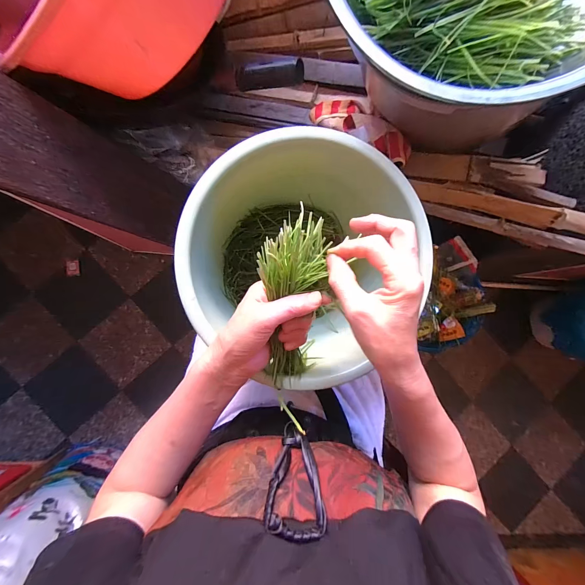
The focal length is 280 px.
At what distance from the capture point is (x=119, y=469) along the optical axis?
332 millimetres

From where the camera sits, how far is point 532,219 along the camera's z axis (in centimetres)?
43.8

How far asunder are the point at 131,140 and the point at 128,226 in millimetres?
164

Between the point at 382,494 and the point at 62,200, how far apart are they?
0.577 metres

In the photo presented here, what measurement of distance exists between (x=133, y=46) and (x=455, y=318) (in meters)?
0.880

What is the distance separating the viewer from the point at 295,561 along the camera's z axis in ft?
0.663

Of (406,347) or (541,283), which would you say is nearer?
(406,347)

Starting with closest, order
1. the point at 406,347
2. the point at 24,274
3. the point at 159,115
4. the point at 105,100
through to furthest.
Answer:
the point at 406,347 → the point at 105,100 → the point at 159,115 → the point at 24,274

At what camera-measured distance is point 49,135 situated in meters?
0.413

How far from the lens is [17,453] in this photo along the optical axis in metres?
1.006

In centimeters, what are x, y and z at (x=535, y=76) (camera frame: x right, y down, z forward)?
(28.5, -25.3, 32.8)

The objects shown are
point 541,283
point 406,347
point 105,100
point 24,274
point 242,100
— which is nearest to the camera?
point 406,347

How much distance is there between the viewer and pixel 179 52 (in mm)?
432

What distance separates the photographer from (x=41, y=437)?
40.32 inches

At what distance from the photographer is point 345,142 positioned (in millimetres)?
337

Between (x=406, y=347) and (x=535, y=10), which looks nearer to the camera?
(x=406, y=347)

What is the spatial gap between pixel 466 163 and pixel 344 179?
251 mm

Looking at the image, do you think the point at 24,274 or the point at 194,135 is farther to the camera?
the point at 24,274

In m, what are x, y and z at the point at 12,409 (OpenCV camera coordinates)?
(-0.976, 0.407, 0.976)

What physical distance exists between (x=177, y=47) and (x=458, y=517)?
70.4 cm

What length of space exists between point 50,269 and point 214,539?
114.0 centimetres

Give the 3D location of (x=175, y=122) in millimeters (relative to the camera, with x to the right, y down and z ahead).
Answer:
(-250, -364, 601)

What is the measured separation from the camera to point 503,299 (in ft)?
3.766
